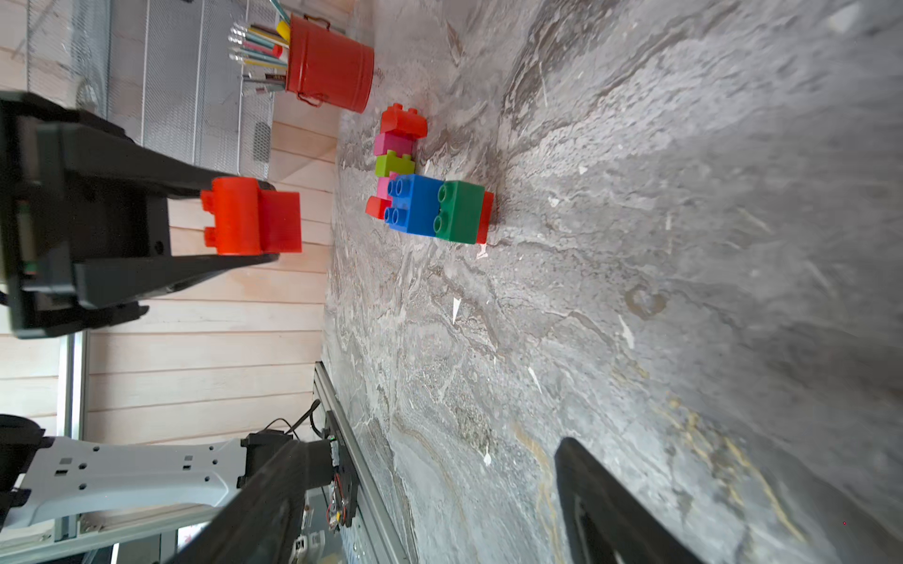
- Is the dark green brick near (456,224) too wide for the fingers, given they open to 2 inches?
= no
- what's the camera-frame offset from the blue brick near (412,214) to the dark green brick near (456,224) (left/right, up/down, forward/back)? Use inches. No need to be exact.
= 1 right, 0 down, 0 back
